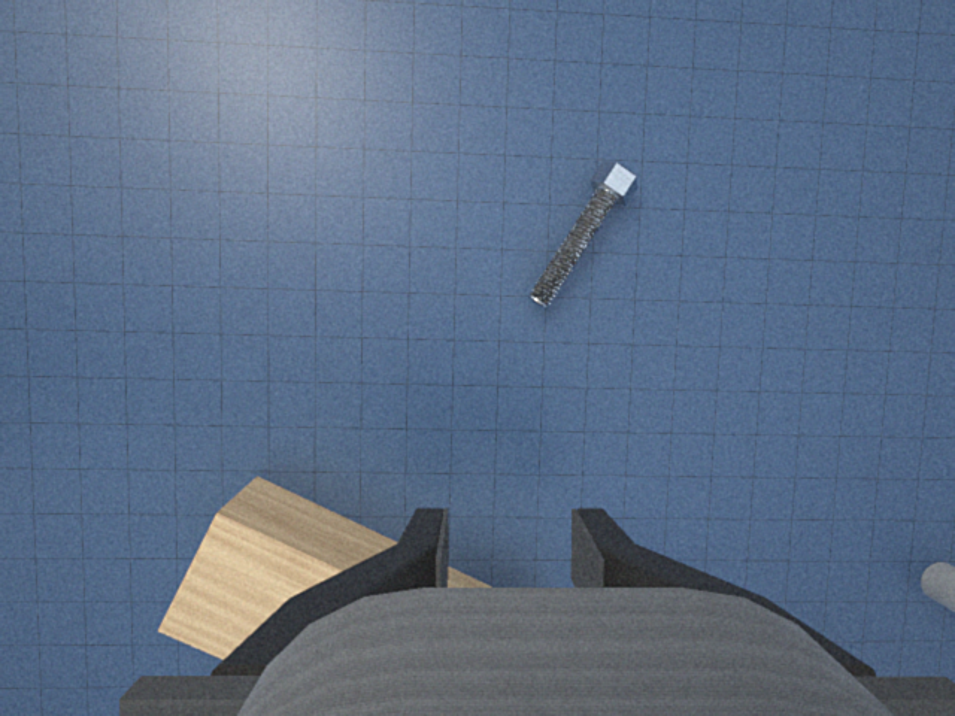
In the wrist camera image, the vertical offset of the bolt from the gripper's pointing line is 10.2 centimetres up.
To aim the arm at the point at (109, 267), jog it 12.6 centimetres left and 7.8 centimetres up.
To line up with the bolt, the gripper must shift right.
